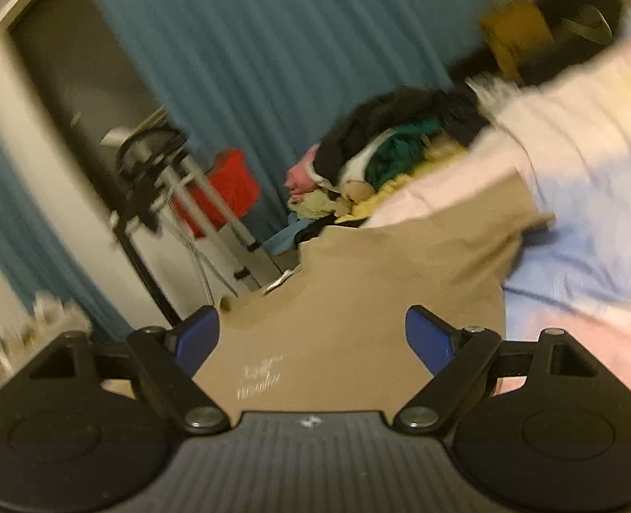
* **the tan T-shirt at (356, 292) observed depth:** 41.2 centimetres
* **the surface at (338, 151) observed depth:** 113.5 centimetres
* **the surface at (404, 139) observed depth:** 109.7 centimetres
